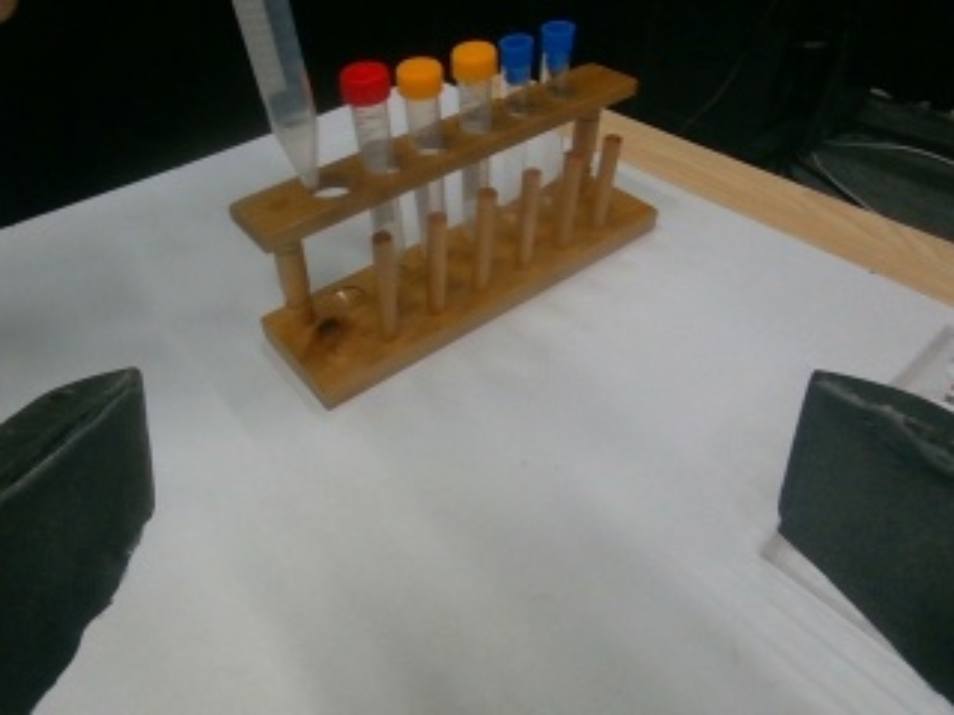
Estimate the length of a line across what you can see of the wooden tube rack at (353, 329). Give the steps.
Physical size ~ 19.4 cm
Opposite edges: (283, 303), (613, 175)
Apparent size = sqrt((613 - 283)**2 + (303 - 175)**2) = 354 px
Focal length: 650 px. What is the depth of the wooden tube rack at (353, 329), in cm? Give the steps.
Distance from the camera = focal length * physical size / apparent size = 650 * 19.4 / 354 = 35.6 cm
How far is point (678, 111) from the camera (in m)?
1.486
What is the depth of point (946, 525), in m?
0.063
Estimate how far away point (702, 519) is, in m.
0.261
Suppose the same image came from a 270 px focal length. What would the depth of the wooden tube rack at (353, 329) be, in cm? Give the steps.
Distance from the camera = focal length * physical size / apparent size = 270 * 19.4 / 354 = 14.8 cm
